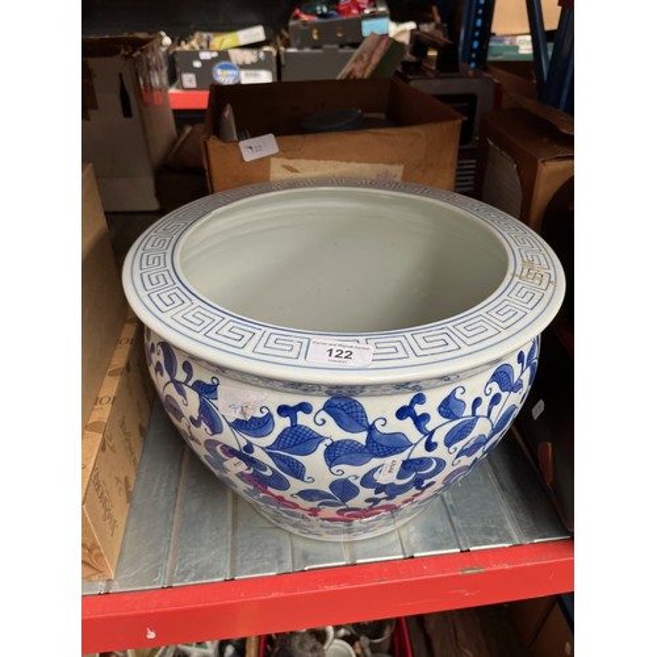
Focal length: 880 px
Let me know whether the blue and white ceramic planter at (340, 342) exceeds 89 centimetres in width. No.
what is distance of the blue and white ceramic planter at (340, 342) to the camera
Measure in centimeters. 80 centimetres.
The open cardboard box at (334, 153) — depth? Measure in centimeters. 114 centimetres.
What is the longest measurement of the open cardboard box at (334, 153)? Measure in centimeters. 33 centimetres.
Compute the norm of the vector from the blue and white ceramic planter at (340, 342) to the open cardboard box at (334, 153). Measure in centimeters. 41 centimetres.
